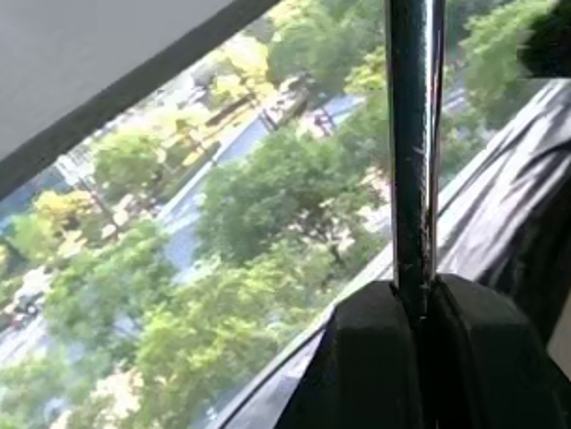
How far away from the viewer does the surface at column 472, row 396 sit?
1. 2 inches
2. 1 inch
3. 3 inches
3. 3 inches
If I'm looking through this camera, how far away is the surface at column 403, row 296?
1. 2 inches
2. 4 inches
2. 4 inches
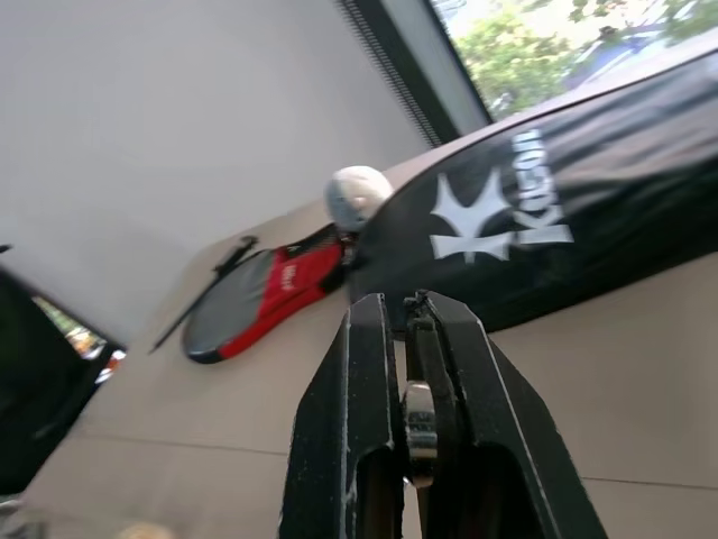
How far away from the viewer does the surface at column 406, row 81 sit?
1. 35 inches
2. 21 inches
1. 35 inches
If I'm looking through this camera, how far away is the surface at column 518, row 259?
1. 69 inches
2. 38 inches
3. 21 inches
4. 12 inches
4. 12 inches
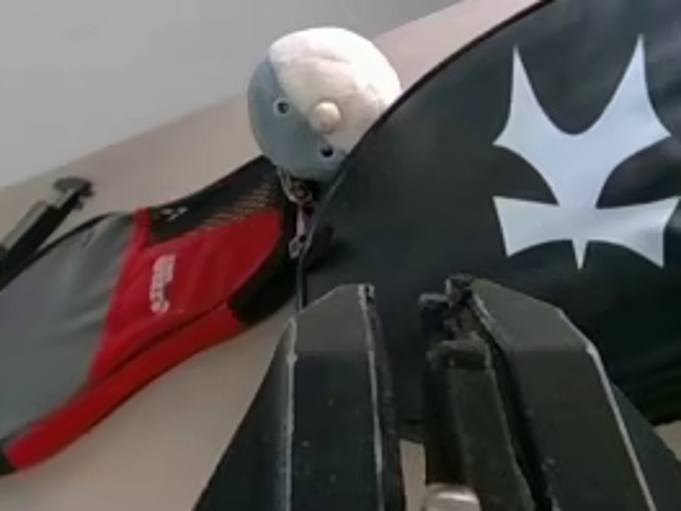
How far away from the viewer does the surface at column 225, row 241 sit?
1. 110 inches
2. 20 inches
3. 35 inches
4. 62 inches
2. 20 inches
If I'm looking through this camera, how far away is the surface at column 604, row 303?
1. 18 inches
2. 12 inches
2. 12 inches
